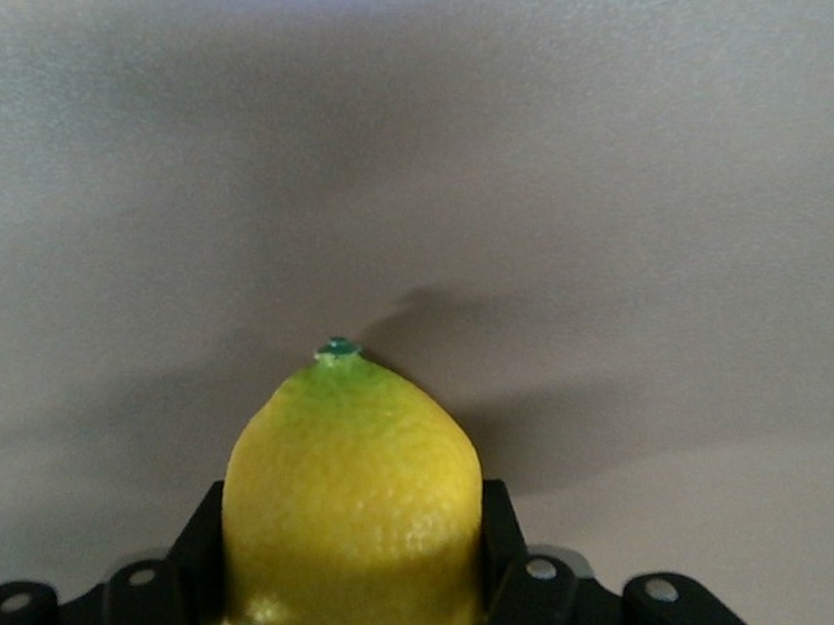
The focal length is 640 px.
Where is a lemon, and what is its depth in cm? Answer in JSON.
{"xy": [351, 502], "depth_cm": 12.2}
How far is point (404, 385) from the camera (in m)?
0.149
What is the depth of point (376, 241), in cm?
14.6
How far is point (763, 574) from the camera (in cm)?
18.1
